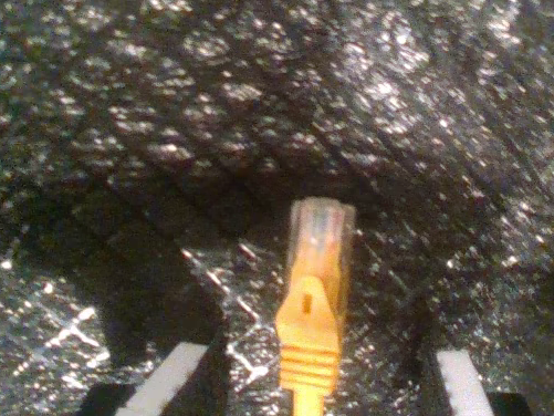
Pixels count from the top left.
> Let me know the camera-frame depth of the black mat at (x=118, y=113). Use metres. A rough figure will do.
0.12 m
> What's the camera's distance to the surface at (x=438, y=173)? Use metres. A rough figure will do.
0.13 m
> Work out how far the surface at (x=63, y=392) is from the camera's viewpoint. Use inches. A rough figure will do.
6 in
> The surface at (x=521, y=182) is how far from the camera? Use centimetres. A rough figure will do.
14 cm
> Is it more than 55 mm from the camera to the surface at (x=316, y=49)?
yes
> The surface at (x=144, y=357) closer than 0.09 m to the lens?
no
